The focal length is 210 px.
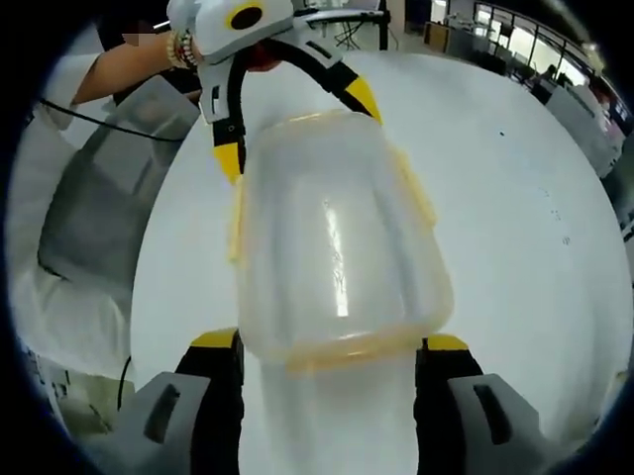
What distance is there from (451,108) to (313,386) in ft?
1.443

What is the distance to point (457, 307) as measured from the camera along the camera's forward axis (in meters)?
0.146

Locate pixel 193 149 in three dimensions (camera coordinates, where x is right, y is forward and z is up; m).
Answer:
(-0.228, 0.289, 0.159)

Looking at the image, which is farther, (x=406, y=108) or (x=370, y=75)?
(x=370, y=75)

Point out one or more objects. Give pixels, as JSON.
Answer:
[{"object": "container", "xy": [336, 247]}]

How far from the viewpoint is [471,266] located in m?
0.158

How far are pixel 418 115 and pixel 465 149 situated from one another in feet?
0.301

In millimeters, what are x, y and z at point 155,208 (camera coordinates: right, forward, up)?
(-261, 242, 50)

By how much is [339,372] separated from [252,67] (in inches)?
10.87

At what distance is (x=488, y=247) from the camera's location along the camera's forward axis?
16.2 cm

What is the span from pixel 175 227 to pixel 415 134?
335 mm

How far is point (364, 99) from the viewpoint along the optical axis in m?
0.143

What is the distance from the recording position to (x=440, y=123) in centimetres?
24.7

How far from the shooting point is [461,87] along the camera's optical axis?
0.314 m

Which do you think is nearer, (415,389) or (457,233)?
(415,389)

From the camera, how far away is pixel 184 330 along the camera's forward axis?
6.37 inches

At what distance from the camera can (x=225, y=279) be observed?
0.593ft

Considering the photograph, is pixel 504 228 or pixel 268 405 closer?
pixel 268 405
